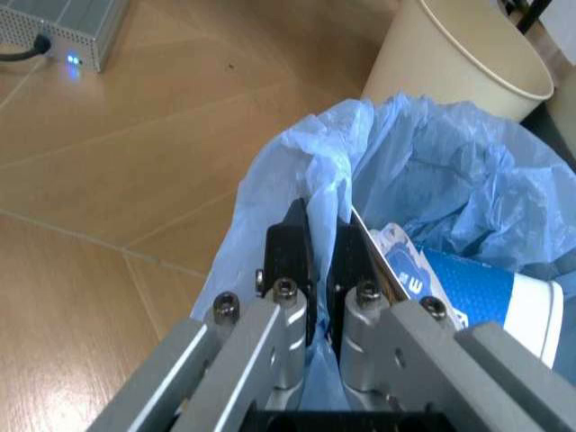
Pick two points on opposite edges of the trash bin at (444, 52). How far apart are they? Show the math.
Real span ~ 23.2 cm
Edges: (382, 45), (544, 65)
Span in pixels = sqrt((544 - 382)**2 + (65 - 45)**2) = 163 px
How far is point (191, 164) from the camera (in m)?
0.454
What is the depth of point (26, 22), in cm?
41.9
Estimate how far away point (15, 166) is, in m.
0.364
